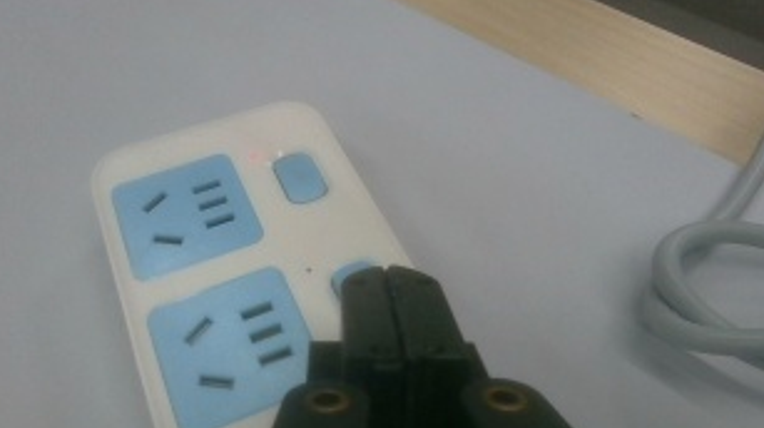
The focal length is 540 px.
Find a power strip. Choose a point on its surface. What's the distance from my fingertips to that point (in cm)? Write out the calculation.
Where the fingertips would meet: pixel (380, 307), depth ≈ 11.2 cm
Power strip: pixel (240, 220), depth ≈ 14.4 cm
Ahead = object depth − fingertip depth = 14.4 − 11.2 = 3.2 cm
Right of the fingertips ≈ -3.5 cm
Down from the fingertips ≈ -2.1 cm
Distance = √(ahead² + right² + down²) = √(3.2² + (-3.5)² + (-2.1)²) = 5.2 cm
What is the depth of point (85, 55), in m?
0.226
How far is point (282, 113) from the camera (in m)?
0.166
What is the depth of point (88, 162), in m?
0.194
